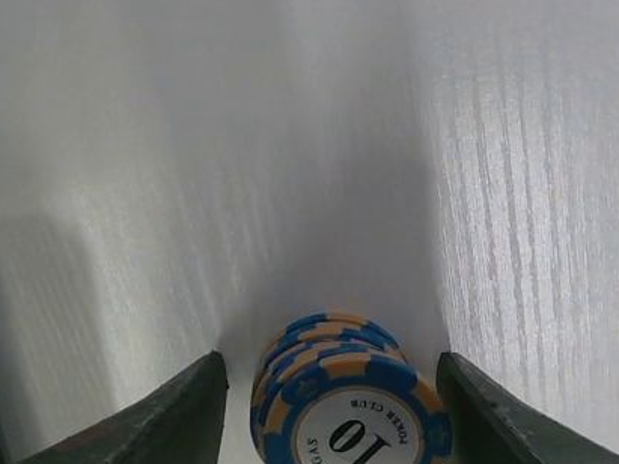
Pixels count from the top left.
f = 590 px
Q: Does the point at (448, 448) or the point at (476, 274) sit farther from the camera?
A: point at (476, 274)
Q: For this image, is the point at (309, 134) less than 60 millimeters away from the camera?
A: No.
Q: Find the depth of the point at (59, 130). (Unit: mm) Just the number.
A: 137
Q: From the camera, how far is the point at (228, 14) (mm)? Just the number.
A: 130
